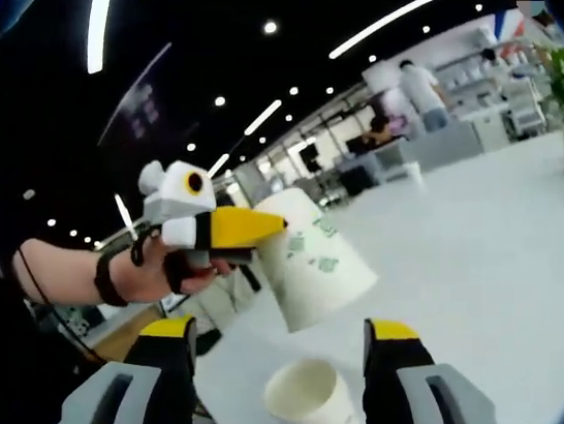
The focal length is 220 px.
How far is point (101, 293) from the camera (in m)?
0.198
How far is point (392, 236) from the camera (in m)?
0.552
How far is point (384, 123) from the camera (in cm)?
193.9
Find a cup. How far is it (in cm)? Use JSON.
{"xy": [315, 272], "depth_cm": 12.1}
